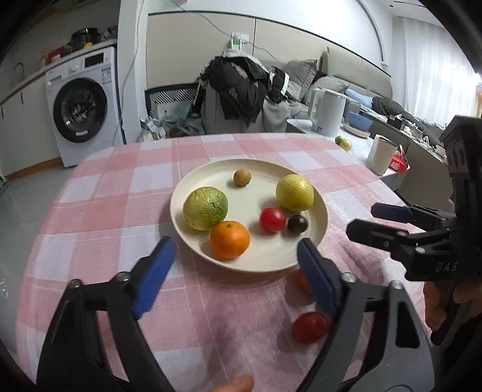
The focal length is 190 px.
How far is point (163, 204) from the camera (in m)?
0.242
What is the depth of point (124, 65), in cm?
84.1
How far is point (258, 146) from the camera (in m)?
0.408
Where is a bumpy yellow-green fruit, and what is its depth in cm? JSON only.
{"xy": [295, 194], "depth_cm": 21.5}
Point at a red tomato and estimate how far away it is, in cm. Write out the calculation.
Location: (273, 218)
Edge pixels: (271, 232), (274, 207)
Apparent size = sqrt((274 - 271)^2 + (232 - 207)^2) = 25 px
True size ≈ 2.8 cm
Depth = focal length * true size / apparent size = 190 * 2.8 / 25 = 21.3 cm
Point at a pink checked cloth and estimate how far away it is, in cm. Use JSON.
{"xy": [216, 324], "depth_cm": 12.8}
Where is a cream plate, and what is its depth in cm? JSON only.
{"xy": [270, 252], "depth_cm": 19.0}
